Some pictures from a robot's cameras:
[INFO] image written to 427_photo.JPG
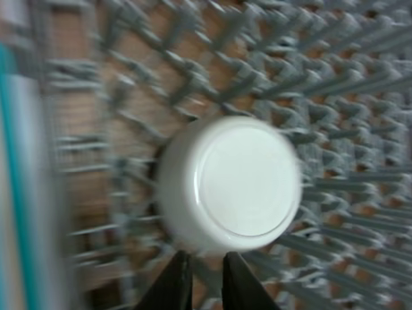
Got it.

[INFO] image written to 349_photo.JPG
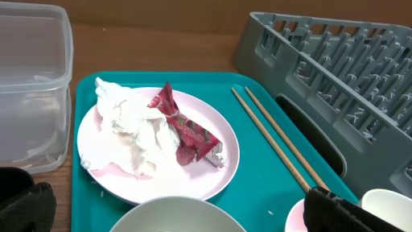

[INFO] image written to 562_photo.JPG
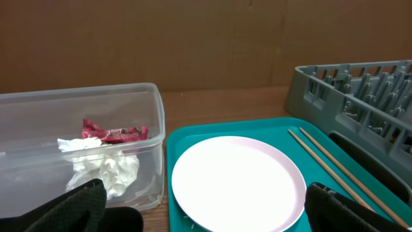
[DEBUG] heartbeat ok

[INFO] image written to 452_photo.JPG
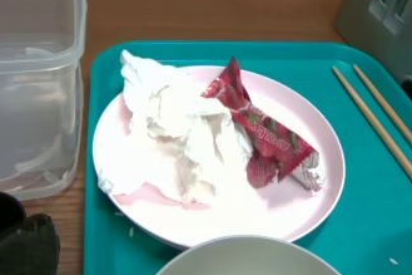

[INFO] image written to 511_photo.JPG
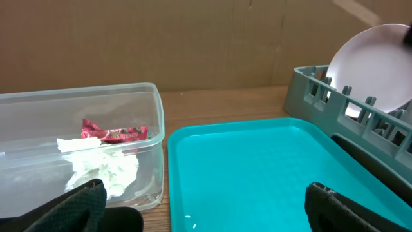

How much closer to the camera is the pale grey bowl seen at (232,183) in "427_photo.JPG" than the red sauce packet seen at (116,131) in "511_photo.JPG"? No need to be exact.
15 centimeters.
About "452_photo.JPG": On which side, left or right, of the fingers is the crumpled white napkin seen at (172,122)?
Left.
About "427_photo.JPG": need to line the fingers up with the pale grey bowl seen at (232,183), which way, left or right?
Right.
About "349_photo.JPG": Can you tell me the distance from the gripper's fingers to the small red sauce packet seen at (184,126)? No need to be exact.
Roughly 20 centimeters.
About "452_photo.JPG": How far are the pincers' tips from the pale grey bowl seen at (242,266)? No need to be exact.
Roughly 14 centimeters.
